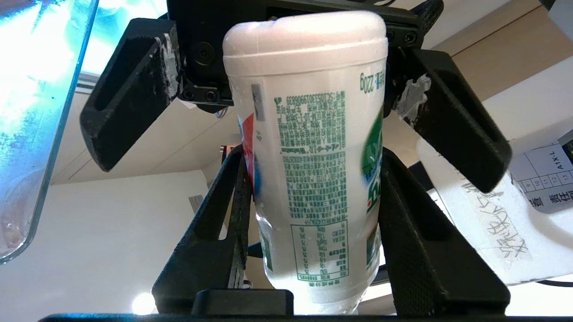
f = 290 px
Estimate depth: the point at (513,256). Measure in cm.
~21 centimeters.
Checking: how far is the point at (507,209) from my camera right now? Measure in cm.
~22 centimeters.
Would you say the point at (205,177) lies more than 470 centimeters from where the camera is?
Nope.
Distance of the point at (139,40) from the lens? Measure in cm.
~11 centimeters.
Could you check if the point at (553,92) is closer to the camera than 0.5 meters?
Yep.
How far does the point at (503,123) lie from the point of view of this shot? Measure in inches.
~9 inches.
